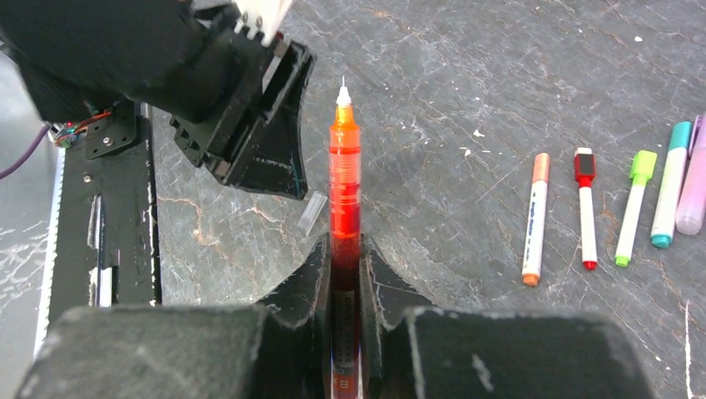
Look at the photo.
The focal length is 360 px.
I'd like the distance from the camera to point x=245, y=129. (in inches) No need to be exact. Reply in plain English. In this image, the depth of point x=245, y=129 is roughly 9in.
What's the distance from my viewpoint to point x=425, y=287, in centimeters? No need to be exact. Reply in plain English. Point x=425, y=287 is at a depth of 30cm.
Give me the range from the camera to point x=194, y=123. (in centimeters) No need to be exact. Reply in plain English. Seen from the camera, point x=194, y=123 lies at a depth of 22cm.
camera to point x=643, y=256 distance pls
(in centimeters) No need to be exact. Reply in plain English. Relative to the camera, point x=643, y=256 sits at a depth of 28cm.
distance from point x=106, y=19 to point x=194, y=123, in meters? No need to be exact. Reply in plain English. Straight-line distance, point x=106, y=19 to point x=194, y=123: 0.11m.
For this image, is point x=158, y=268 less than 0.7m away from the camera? yes
